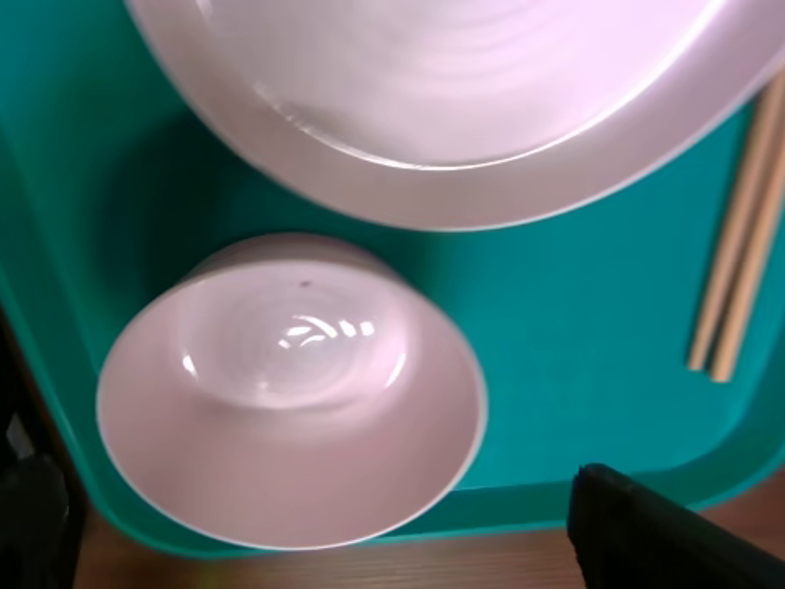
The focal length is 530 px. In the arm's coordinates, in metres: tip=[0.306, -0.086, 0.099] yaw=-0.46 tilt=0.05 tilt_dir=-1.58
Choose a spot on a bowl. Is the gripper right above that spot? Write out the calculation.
Bowl: at (293, 403)
Going straight down, the gripper lands at: (311, 248)
Offset right in the picture ≈ -0.007 m
Offset up in the picture ≈ -0.068 m
Picture right, in the arm's axes = (cos(yaw), sin(yaw)) = (cos(-0.46), sin(-0.46)) = (0.896, -0.444)
Picture up, in the arm's axes = (-sin(yaw), cos(yaw)) = (0.444, 0.896)
Move = offset right * picture right + offset up * picture up = -0.007 * (0.896, -0.444) + (-0.068) * (0.444, 0.896) = (-0.036, -0.058) m
Target = tip + move = (0.306, -0.086) + (-0.036, -0.058) = (0.270, -0.144) m
Length of the move = sqrt((-0.036)^2 + (-0.058)^2) = 0.068 m
Lined up (within 0.02 m)? 0.068 >= 0.02, so no
